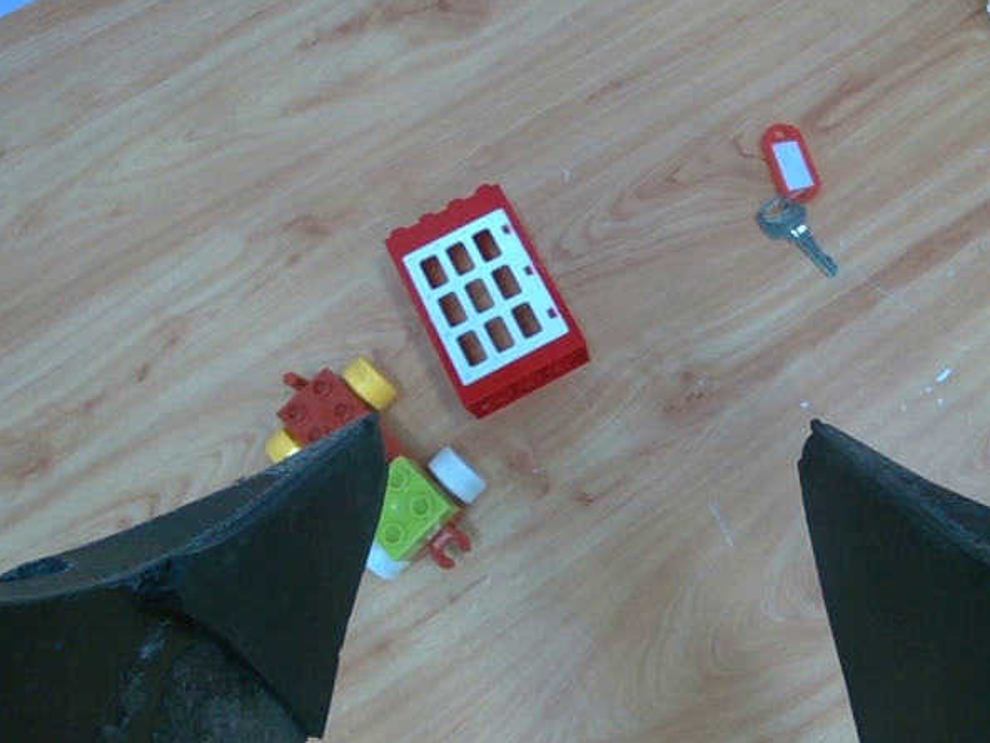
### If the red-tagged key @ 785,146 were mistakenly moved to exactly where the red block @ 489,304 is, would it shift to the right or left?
left

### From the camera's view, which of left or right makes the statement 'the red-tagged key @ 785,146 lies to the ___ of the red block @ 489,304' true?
right

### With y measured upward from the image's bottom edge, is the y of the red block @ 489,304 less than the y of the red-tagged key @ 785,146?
yes

